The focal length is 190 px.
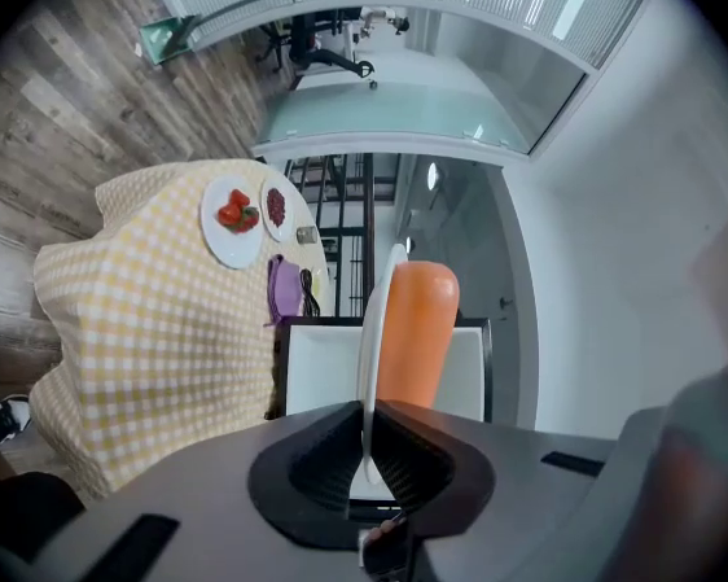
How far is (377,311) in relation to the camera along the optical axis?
0.10 m

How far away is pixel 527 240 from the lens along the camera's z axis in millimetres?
1107

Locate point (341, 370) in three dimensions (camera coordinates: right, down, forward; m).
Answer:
(-0.064, 0.219, 0.516)

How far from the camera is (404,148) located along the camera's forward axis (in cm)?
125.6

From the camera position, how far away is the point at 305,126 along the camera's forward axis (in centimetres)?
121.8

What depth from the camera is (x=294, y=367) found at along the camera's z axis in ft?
1.29

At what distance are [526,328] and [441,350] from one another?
1380 millimetres

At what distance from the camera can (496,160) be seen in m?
1.21

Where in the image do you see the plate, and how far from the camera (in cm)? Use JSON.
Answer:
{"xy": [371, 349], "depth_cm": 9.5}

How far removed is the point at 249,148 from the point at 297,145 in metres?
0.37

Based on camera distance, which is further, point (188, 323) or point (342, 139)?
point (342, 139)

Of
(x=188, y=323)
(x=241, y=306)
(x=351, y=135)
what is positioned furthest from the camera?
(x=351, y=135)

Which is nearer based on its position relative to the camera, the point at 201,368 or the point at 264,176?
the point at 201,368

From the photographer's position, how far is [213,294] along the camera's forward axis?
23.2cm

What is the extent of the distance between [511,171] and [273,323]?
1967 mm

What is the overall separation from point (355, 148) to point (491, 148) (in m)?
1.00

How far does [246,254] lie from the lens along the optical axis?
0.30m

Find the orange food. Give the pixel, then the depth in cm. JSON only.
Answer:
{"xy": [413, 332], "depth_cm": 10.9}

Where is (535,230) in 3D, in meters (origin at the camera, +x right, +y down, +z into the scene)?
(1.234, -0.461, 1.127)
